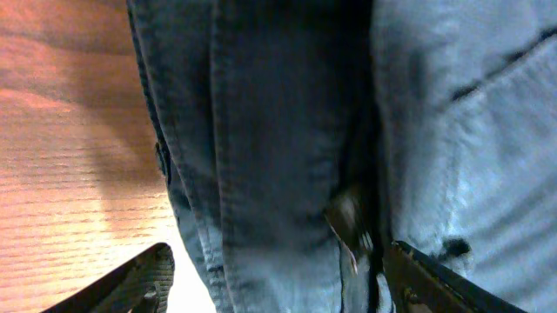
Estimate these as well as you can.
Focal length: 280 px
point 395,129 observed depth: 121 millimetres
point 380,86 depth (from camera): 119 millimetres
camera-to-point 72,22 distance: 100 millimetres
straight-line distance point 16,16 to point 28,194: 64 millimetres
nearer the camera, point 189,69 or point 478,262: Point 189,69
estimated depth of point 28,194: 107 millimetres
